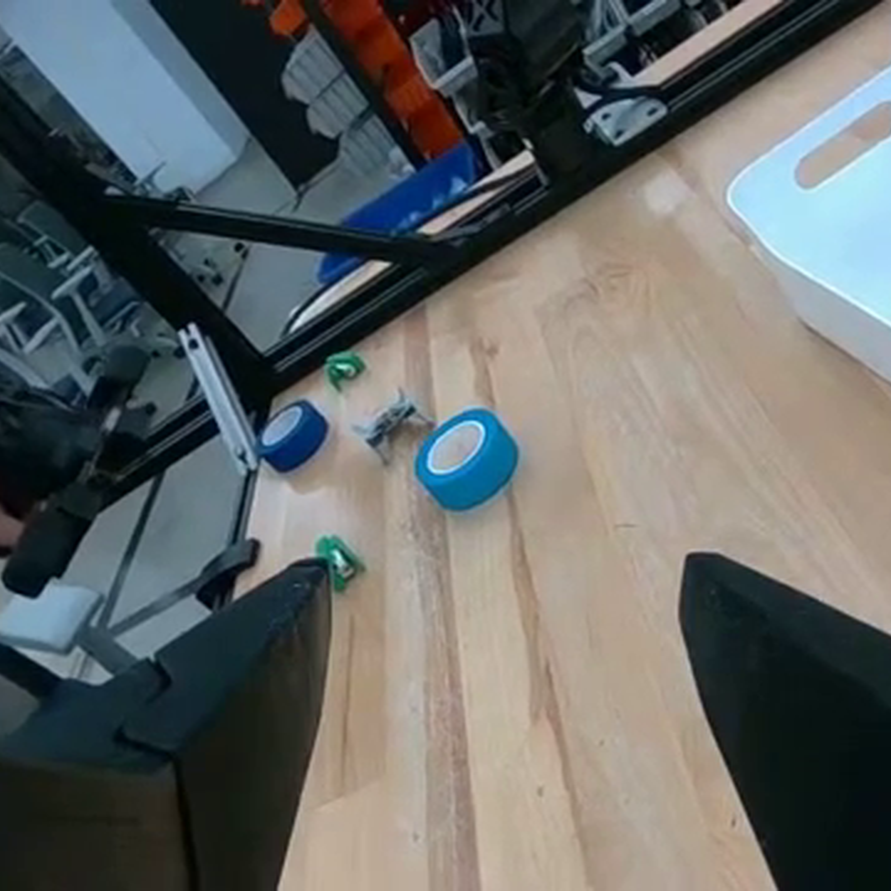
Q: Quick one: is the blue tape roll near (464, 466) under 1 inch wide?
A: nope
